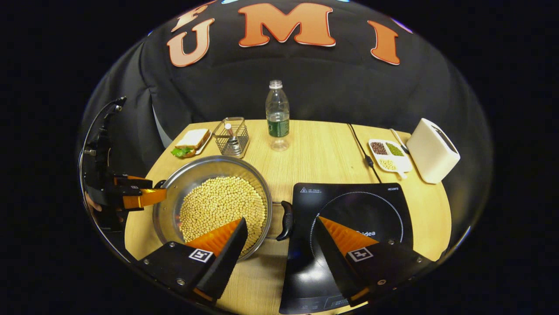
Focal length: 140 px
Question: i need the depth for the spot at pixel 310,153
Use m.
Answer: Approx. 0.39 metres

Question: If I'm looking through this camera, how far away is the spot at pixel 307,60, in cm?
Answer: Approx. 37 centimetres

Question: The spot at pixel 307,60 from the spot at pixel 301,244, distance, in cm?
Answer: Approx. 60 centimetres

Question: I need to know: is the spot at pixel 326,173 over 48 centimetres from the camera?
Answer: No

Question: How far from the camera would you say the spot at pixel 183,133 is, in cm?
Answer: Approx. 50 centimetres

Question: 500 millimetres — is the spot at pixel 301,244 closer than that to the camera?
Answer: Yes

